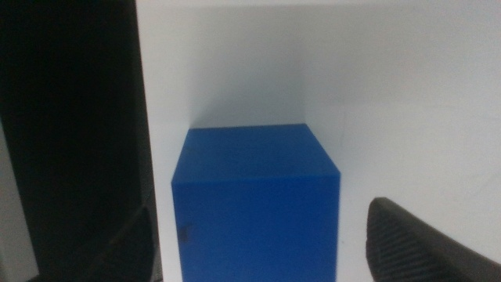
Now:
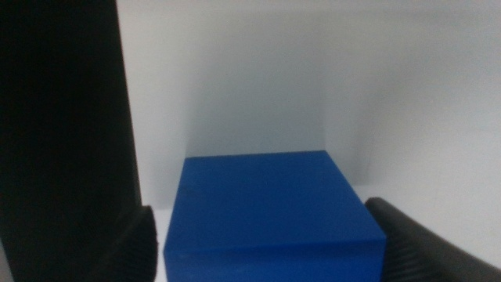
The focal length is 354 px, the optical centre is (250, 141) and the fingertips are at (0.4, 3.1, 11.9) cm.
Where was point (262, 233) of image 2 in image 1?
[246, 173]
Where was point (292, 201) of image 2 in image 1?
[272, 155]
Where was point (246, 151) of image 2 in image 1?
[239, 125]
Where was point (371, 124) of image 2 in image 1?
[343, 101]
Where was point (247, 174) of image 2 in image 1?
[239, 139]
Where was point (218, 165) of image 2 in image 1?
[216, 133]
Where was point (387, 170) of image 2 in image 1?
[358, 140]
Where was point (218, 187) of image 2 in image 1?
[215, 146]
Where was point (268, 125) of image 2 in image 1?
[257, 103]
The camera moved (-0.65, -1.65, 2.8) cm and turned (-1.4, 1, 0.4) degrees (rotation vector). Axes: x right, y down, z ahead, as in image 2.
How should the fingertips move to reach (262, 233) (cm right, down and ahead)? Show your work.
In image 1: (246, 173)
Lens distortion: small
Corrected for the turn = (246, 173) rotated by (1.4, -1, -0.4) degrees = (240, 164)
Shift in y = 164 − 233 = -69 px
Pixels from centre = 164 − 141 = 23 px
Depth = (focal length × move down − pixels from centre × move ahead) ÷ shift = (354 × (-1.65) − 23 × 2.8) ÷ (-69) = (-584.1 − 64.4) ÷ (-69) = -648.5 ÷ (-69) = 9.4 cm
Right of the camera = (x − centre x) × depth ÷ focal length = (262 − 250) × 9.4 ÷ 354 = 0.3 cm
Down from the camera = (y − centre y) × depth ÷ focal length = (233 − 141) × 9.4 ÷ 354 = 2.4 cm
From the fingertips = (right, down, depth) − fingertips = (0.3, 2.4, 9.4) − (0.4, 3.1, 11.9) = (-0.1, -0.7, -2.5) cm
Between the fingers? maybe
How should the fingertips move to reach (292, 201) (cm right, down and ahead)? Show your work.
In image 1: (272, 155)
Lens distortion: small
Corrected for the turn = (272, 155) rotated by (1.4, -1, -0.4) degrees = (266, 146)
Shift in y = 146 − 201 = -55 px
Pixels from centre = 146 − 141 = 5 px
Depth = (focal length × move down − pixels from centre × move ahead) ÷ shift = (354 × (-1.65) − 5 × 2.8) ÷ (-55) = (-584.1 − 14) ÷ (-55) = -598.1 ÷ (-55) = 10.9 cm
Right of the camera = (x − centre x) × depth ÷ focal length = (292 − 250) × 10.9 ÷ 354 = 1.3 cm
Down from the camera = (y − centre y) × depth ÷ focal length = (201 − 141) × 10.9 ÷ 354 = 1.8 cm
From the fingertips = (right, down, depth) − fingertips = (1.3, 1.8, 10.9) − (0.4, 3.1, 11.9) = (0.9, -1.3, -1.0) cm
Between the fingers? maybe
